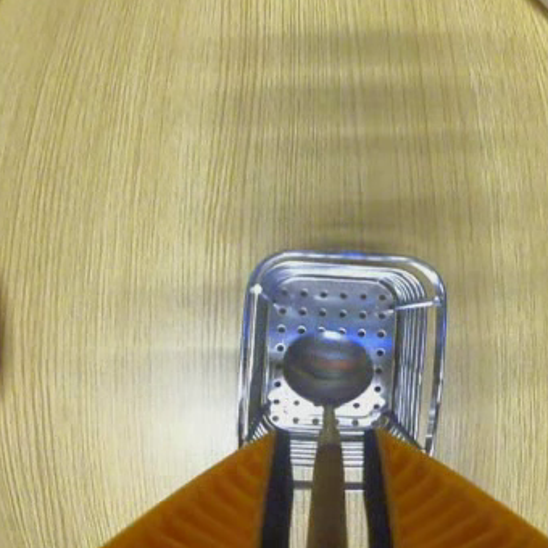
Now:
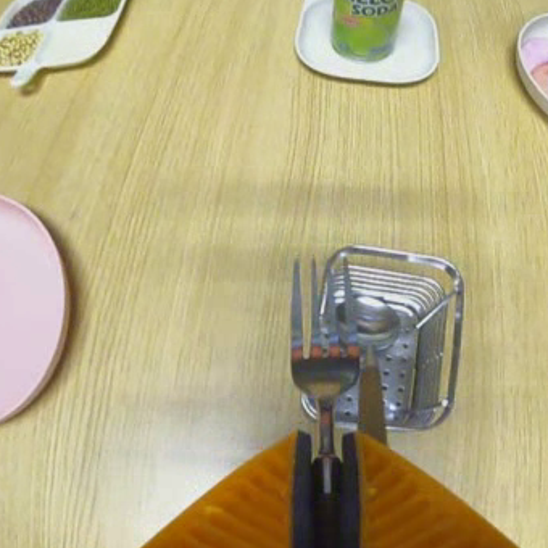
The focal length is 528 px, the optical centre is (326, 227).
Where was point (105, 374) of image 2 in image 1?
[40, 390]
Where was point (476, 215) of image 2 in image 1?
[465, 143]
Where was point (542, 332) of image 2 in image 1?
out of view
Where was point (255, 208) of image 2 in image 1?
[183, 162]
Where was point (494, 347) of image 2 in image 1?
[493, 320]
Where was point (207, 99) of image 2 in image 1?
[117, 27]
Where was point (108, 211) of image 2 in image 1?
[16, 187]
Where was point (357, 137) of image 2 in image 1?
[304, 55]
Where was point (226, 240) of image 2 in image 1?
[152, 208]
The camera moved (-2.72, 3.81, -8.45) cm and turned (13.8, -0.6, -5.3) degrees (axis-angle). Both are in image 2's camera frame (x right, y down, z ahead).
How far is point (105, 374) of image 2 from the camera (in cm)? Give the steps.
In image 1: (40, 390)
Lens distortion: too large to triangulate
Estimated depth ≈ 32.1 cm
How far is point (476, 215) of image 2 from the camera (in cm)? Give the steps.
In image 1: (465, 143)
Lens distortion: too large to triangulate
Estimated depth ≈ 39.2 cm
